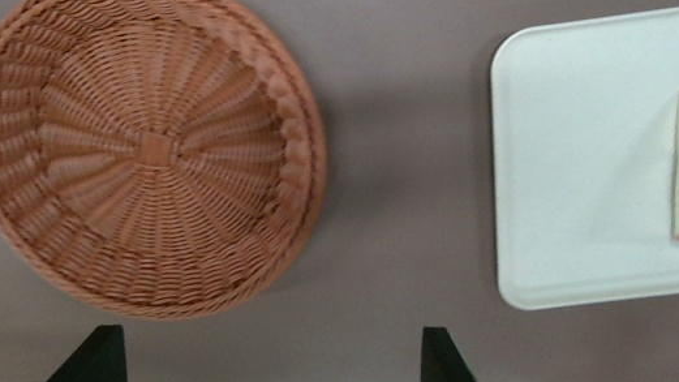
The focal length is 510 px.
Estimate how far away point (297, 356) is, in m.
0.523
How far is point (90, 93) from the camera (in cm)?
43.0
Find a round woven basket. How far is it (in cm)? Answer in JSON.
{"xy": [147, 146], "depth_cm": 44.1}
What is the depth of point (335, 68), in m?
0.432
